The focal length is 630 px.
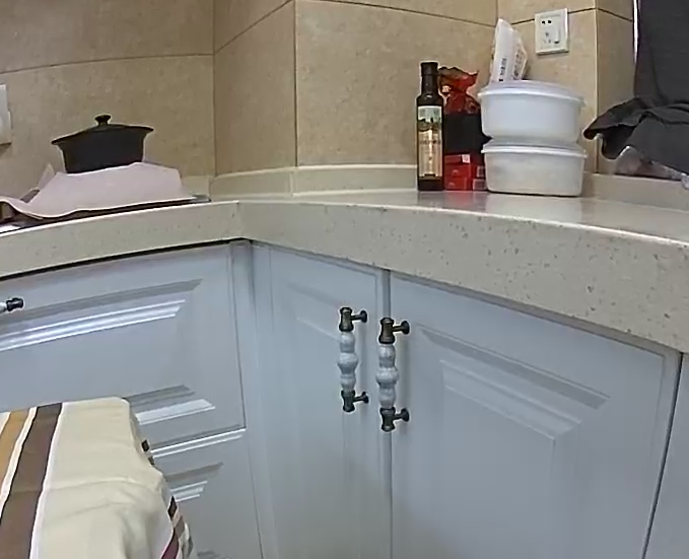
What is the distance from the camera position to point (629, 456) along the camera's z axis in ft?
1.23

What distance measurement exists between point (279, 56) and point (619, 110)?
0.60m

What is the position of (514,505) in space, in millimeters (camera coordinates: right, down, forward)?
(144, 187, 484)

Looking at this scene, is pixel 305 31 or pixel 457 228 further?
pixel 305 31

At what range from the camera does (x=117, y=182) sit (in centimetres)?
101.0

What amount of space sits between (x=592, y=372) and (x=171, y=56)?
1.31 meters

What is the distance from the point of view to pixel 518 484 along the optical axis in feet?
1.57

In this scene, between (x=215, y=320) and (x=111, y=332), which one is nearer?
(x=111, y=332)

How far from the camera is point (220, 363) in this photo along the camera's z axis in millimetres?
982

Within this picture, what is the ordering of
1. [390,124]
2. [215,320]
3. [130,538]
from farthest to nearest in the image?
[390,124] > [215,320] > [130,538]

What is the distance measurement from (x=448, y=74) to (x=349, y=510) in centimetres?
75.0

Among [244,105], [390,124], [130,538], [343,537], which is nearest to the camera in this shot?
[130,538]

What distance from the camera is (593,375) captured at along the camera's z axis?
0.40 m

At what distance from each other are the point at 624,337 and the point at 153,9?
4.496 ft

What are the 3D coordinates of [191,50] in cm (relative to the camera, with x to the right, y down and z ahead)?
(-37.1, -57.4, 142.4)

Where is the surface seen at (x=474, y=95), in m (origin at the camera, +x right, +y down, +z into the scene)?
(0.226, -0.343, 1.089)

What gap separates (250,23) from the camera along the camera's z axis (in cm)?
121.2

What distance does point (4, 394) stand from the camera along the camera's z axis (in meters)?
0.81

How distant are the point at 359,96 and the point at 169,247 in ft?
1.46

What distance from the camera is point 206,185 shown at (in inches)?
58.62

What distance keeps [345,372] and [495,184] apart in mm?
510

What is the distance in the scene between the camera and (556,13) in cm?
106.9

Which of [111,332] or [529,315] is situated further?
[111,332]
